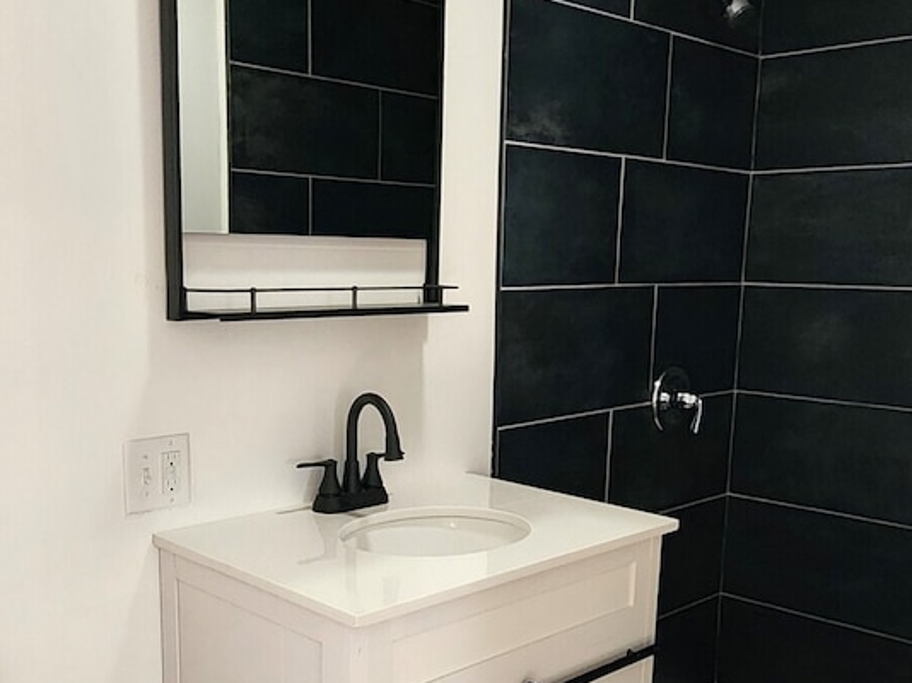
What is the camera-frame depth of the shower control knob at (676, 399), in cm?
275.8
